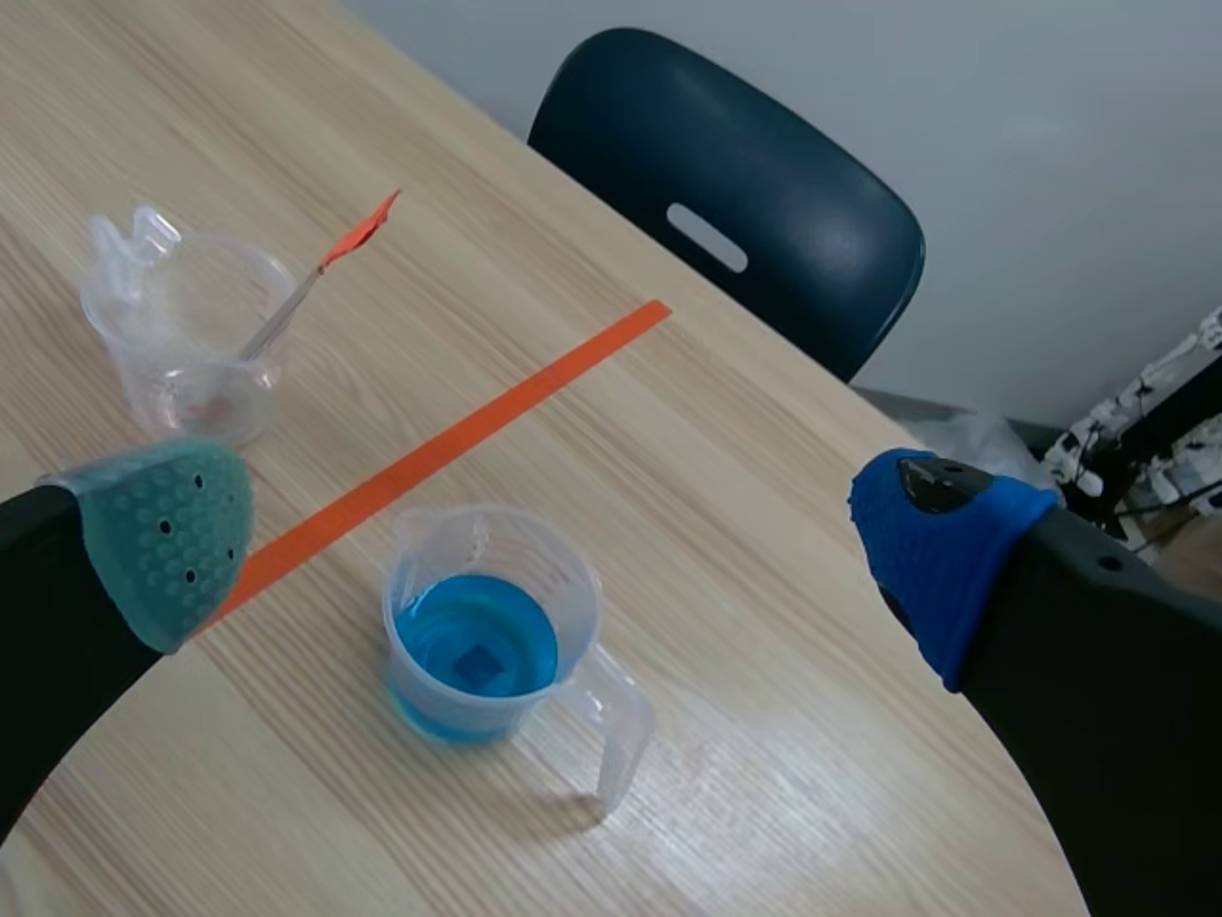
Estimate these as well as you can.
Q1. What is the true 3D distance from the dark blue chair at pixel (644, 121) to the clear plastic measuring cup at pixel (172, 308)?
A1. 512 mm

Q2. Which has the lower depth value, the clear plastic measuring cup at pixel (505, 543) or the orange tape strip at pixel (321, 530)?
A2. the clear plastic measuring cup

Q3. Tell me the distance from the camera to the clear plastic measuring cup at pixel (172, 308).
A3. 405 mm

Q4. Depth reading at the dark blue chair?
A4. 756 mm

